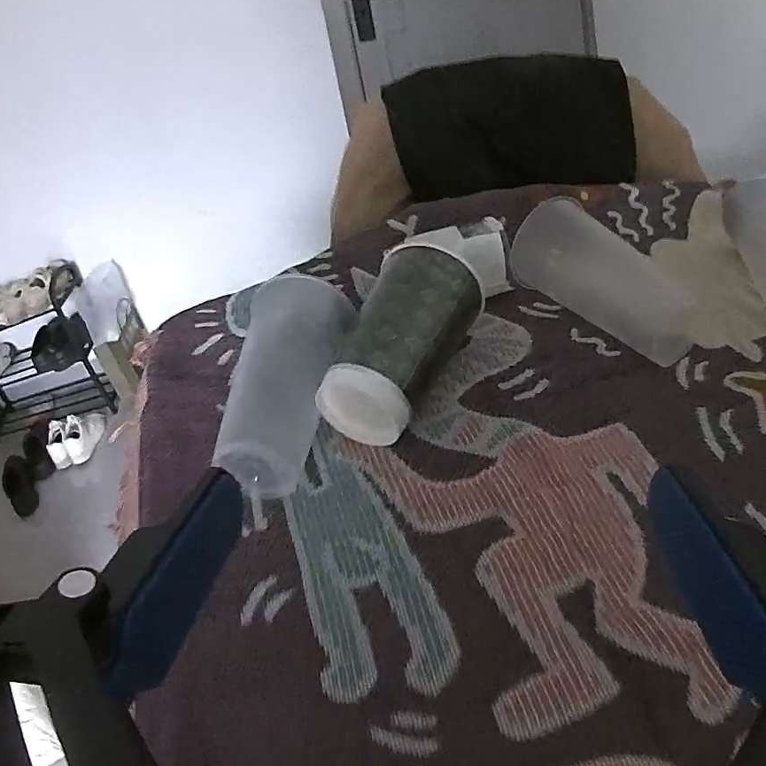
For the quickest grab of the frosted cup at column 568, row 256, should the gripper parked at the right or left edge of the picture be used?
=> Right
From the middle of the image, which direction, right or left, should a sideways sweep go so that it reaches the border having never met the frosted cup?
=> Left
